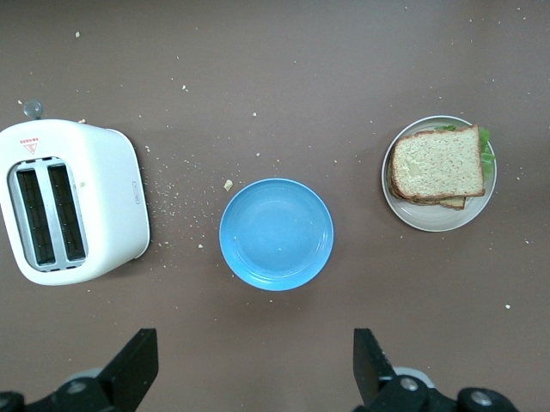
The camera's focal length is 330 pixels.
- Specify the displacement of the fingertips to the white toaster, resolved along the gripper's left-right, up-down and forward-back axes.
- The move is 257 mm to the left, 54 mm up and 272 mm forward.
